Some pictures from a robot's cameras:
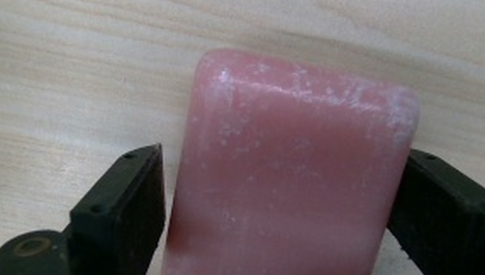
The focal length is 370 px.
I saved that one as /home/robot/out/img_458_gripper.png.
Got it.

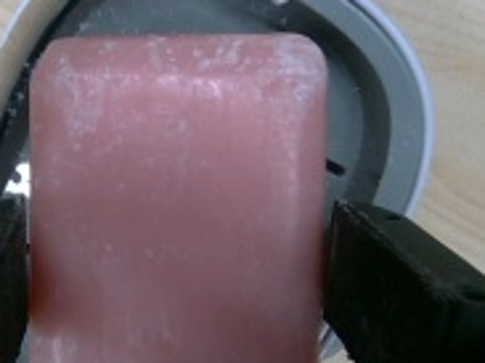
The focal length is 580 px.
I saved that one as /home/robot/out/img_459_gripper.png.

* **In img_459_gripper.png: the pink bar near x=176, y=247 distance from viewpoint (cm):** 7.9
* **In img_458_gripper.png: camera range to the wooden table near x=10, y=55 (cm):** 11.5
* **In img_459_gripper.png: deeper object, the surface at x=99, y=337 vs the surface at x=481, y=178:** surface at x=481, y=178
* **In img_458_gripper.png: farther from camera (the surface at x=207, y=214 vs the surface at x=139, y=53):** surface at x=139, y=53
